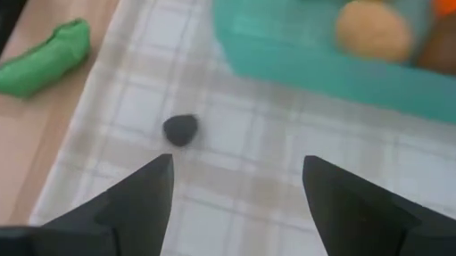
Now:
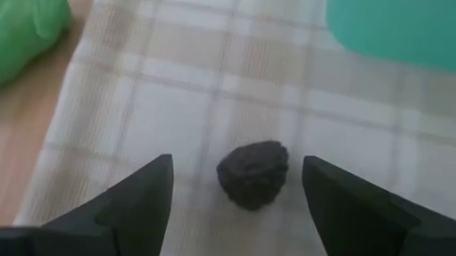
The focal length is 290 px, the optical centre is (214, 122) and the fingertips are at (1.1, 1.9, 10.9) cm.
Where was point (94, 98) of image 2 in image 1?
[102, 92]
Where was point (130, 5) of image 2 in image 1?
[124, 44]
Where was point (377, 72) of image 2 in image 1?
[248, 84]
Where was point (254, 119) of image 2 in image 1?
[184, 106]
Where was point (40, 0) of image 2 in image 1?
[76, 40]
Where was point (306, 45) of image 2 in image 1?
[214, 70]
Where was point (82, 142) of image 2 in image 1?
[95, 114]
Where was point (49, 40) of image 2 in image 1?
[78, 60]
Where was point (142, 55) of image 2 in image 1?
[129, 71]
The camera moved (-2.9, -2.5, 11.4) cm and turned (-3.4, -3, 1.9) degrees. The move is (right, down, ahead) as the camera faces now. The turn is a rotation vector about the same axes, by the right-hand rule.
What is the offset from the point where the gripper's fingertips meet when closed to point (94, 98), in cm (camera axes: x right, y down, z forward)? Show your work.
Match in image 1: (102, 92)
Lens distortion: small
With the camera's turn undone = (102, 92) rotated by (3.4, 3, -1.9) degrees = (117, 79)
Disparity in x = 117 - 94 = 23 px
Pixels from centre = 117 - 214 = -97 px
Depth = (focal length × move right - pixels from centre × move ahead) / disparity = (290 × (-2.9) - (-97) × 11.4) / 23 = (-841 - (-1105.8)) / 23 = 264.8 / 23 = 11.5 cm
Right of the camera = (x - centre x) × depth / focal length = (94 - 214) × 11.5 / 290 = -4.8 cm
Down from the camera = (y - centre y) × depth / focal length = (98 - 122) × 11.5 / 290 = -1.0 cm
From the fingertips = (right, down, depth) - fingertips = (-4.8, -1.0, 11.5) - (1.1, 1.9, 10.9) = (-5.9, -2.9, 0.6) cm
Between the fingers? no
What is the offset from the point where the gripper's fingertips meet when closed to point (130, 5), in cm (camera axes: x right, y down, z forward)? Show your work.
Match in image 1: (124, 44)
Lens distortion: small
With the camera's turn undone = (124, 44) rotated by (3.4, 3, -1.9) degrees = (136, 29)
Disparity in y = 29 - 5 = 24 px
Pixels from centre = 29 - 122 = -93 px
Depth = (focal length × move down - pixels from centre × move ahead) / disparity = (290 × (-2.5) - (-93) × 11.4) / 24 = (-725 - (-1060.2)) / 24 = 335.2 / 24 = 14.0 cm
Right of the camera = (x - centre x) × depth / focal length = (130 - 214) × 14.0 / 290 = -4.1 cm
Down from the camera = (y - centre y) × depth / focal length = (5 - 122) × 14.0 / 290 = -5.6 cm
From the fingertips = (right, down, depth) - fingertips = (-4.1, -5.6, 14.0) - (1.1, 1.9, 10.9) = (-5.2, -7.5, 3.1) cm
Between the fingers? no
